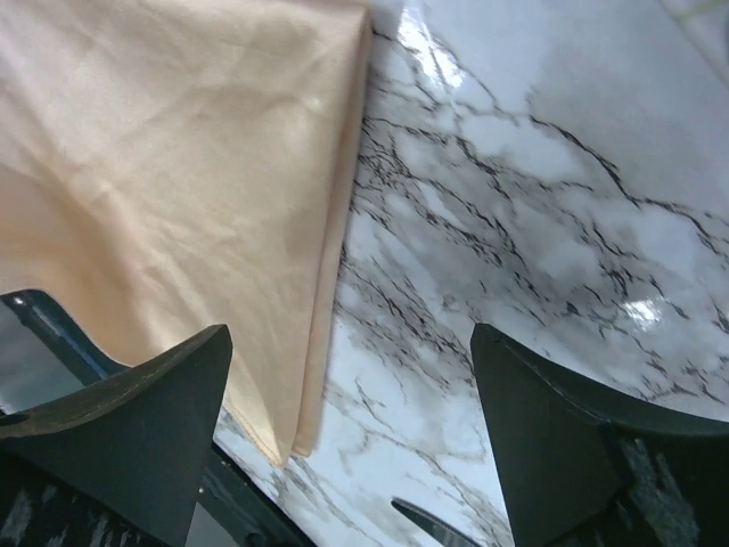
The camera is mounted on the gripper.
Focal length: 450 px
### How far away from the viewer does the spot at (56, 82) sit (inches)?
It's 8.5 in away.

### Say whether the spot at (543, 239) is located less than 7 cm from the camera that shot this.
no

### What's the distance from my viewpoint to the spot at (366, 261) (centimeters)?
Maybe 17.8 cm.

